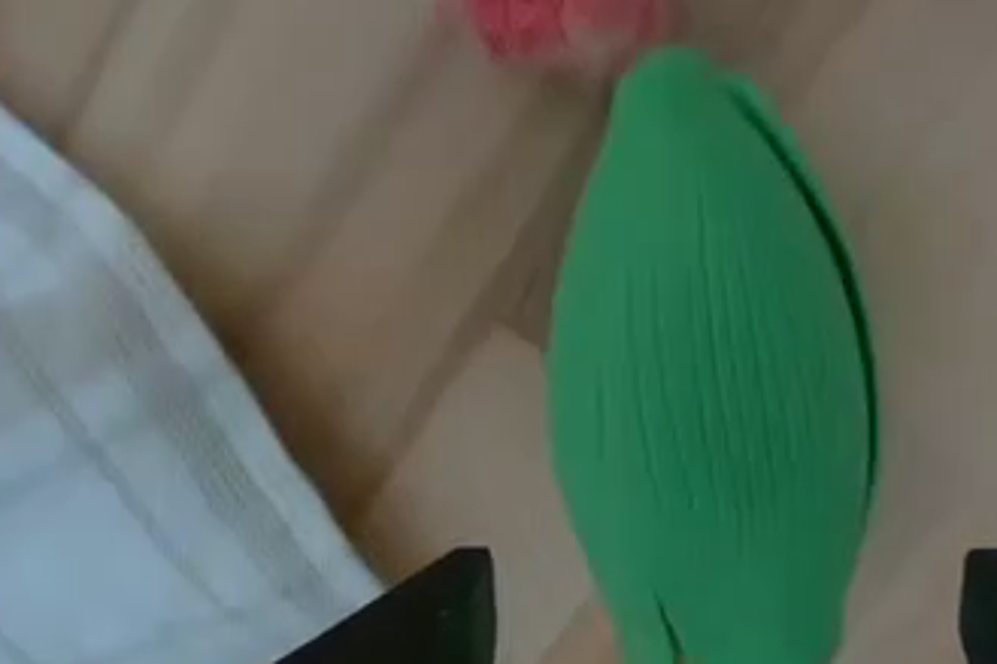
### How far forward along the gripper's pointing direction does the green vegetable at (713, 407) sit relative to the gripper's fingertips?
The approach depth from the fingertips to the green vegetable at (713, 407) is about 27 mm.

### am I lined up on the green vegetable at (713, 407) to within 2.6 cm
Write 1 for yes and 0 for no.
1

